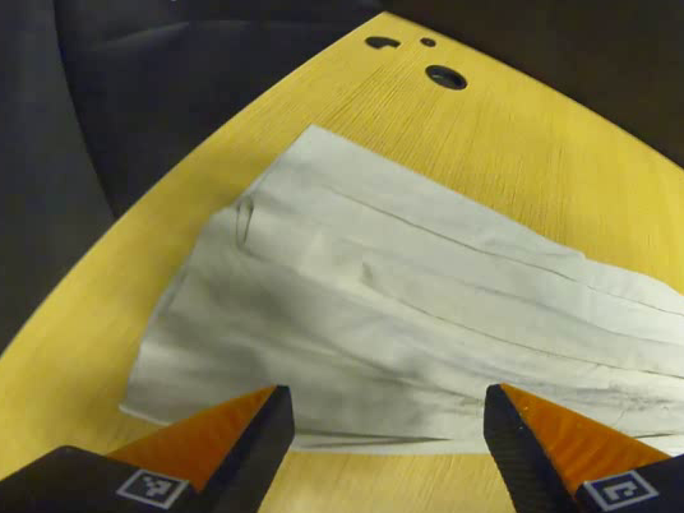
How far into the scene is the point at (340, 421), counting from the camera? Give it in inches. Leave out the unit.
7.7
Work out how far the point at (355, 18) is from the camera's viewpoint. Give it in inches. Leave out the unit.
22.1
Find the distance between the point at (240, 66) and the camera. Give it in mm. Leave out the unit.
548
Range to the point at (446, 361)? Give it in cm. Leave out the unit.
23.1
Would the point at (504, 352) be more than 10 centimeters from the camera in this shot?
Yes
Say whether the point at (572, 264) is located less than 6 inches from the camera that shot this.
No
